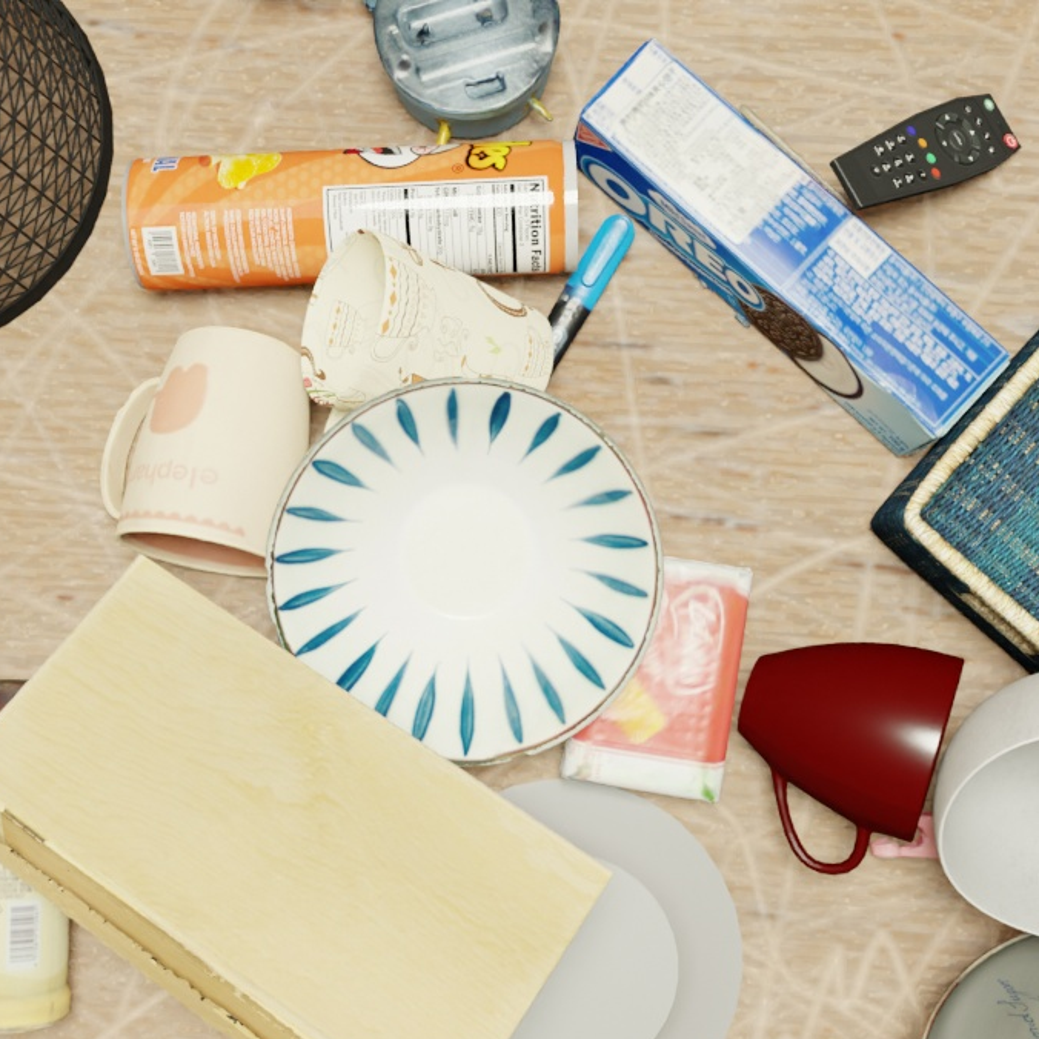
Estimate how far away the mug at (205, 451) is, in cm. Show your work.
Edge pixels: (247, 330), (169, 563)
True span across the view ~ 11.8 cm
Span in the image = sqrt((247 - 169)**2 + (563 - 330)**2) = 246 px
Focal length ~ 1410 px
Distance = focal length * true span / span in the image = 1410 * 11.8 / 246 = 67.6 cm
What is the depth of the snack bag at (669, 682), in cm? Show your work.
Edge pixels: (683, 559), (643, 792)
True span across the view ~ 11.4 cm
Span in the image = sqrt((683 - 643)**2 + (792 - 559)**2) = 236 px
Distance = focal length * true span / span in the image = 1410 * 11.4 / 236 = 68.1 cm
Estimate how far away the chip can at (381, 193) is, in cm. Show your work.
Edge pixels: (123, 221), (577, 201)
True span across the view ~ 21.8 cm
Span in the image = sqrt((577 - 123)**2 + (221 - 201)**2) = 454 px
Distance = focal length * true span / span in the image = 1410 * 21.8 / 454 = 67.7 cm
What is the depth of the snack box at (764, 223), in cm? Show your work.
Edge pixels: (604, 85), (962, 415)
True span across the view ~ 23.2 cm
Span in the image = sqrt((962 - 604)**2 + (415 - 85)**2) = 487 px
Distance = focal length * true span / span in the image = 1410 * 23.2 / 487 = 67.2 cm
